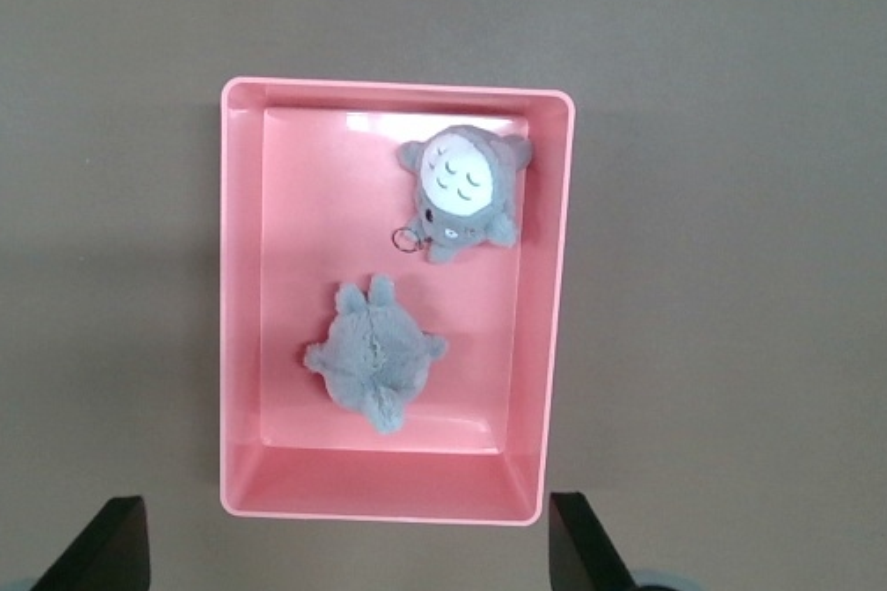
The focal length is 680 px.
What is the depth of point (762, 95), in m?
0.557
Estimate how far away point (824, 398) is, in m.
0.598
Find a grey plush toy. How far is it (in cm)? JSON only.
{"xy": [375, 359], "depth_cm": 52.2}
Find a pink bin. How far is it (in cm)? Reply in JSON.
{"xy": [315, 192], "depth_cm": 56.9}
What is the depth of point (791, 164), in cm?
56.6
